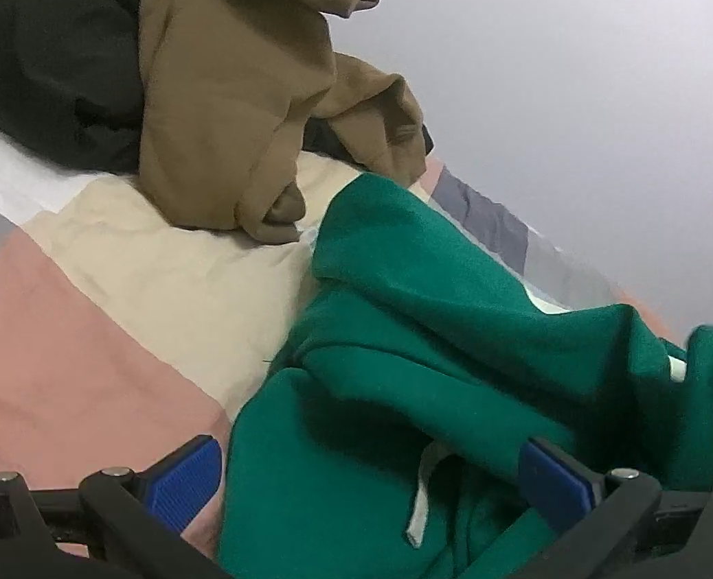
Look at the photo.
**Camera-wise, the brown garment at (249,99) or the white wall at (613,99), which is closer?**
The brown garment.

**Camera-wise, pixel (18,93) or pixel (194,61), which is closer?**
Pixel (18,93).

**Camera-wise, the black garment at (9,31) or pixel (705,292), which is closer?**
The black garment at (9,31).

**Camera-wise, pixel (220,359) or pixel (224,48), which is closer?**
Pixel (220,359).

